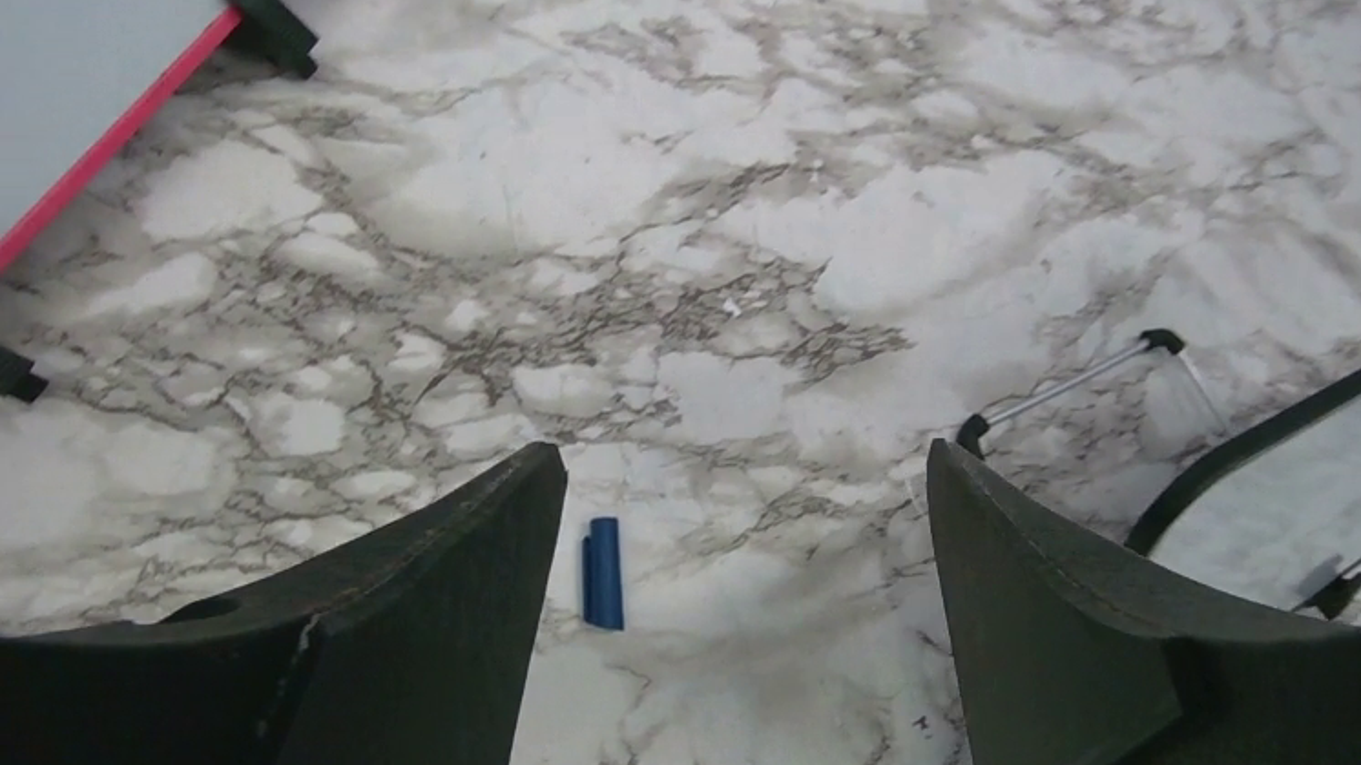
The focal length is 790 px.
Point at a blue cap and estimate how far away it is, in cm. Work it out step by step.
Position in the image: (601, 572)
Opposite edges: (600, 517), (603, 628)
Apparent span = sqrt((603 - 600)^2 + (628 - 517)^2) = 111 px
Real span: about 4.1 cm
Distance = focal length * real span / apparent span = 790 * 4.1 / 111 = 29.2 cm
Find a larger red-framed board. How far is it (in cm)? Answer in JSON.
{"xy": [110, 22], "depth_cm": 25.5}
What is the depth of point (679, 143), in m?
0.374
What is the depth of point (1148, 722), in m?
0.060
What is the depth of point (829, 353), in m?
0.366
